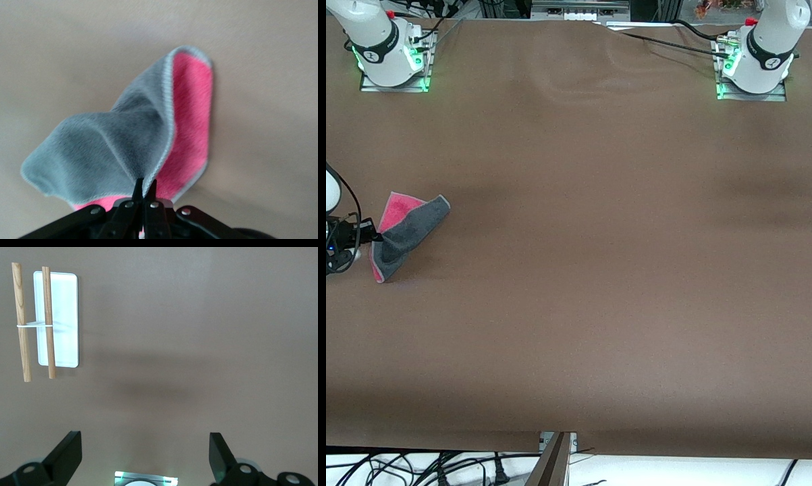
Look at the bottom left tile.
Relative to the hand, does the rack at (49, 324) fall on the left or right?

left

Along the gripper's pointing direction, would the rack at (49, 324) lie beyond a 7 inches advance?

yep

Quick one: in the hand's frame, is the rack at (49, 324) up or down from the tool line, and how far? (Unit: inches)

up: 4 inches

